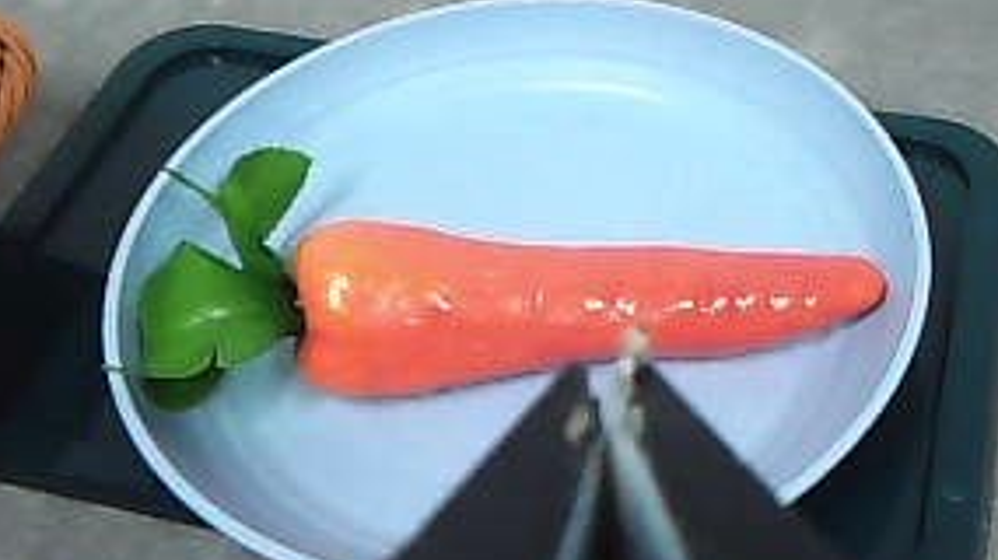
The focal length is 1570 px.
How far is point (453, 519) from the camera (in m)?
0.10
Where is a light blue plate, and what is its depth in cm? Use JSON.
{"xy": [513, 110], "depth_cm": 44.5}
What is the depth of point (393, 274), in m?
0.36
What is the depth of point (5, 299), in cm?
41.5
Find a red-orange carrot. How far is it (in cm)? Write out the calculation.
Pixel: (579, 295)
Edge pixels: (299, 308), (870, 308)
Apparent span = 870 - 299 = 571 px
Real span ~ 13.3 cm
Depth = focal length * real span / apparent span = 1570 * 13.3 / 571 = 36.6 cm
